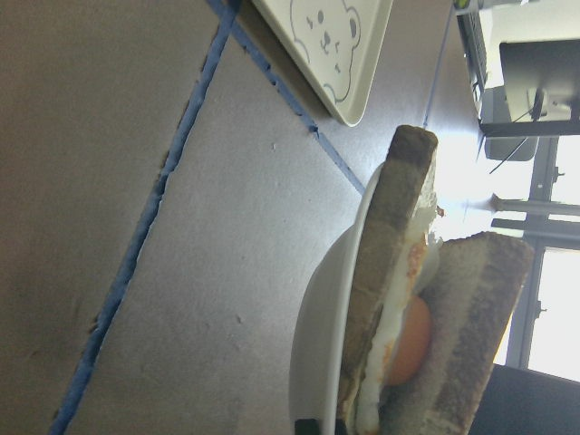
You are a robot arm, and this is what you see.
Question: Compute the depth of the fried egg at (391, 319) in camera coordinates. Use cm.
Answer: about 15 cm

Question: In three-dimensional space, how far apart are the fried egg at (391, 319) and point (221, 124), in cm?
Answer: about 16 cm

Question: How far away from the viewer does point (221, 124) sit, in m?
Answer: about 0.25 m

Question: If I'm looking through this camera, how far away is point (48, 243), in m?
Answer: about 0.17 m

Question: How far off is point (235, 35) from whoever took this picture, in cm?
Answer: about 25 cm

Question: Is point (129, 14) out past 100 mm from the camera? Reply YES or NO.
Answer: YES

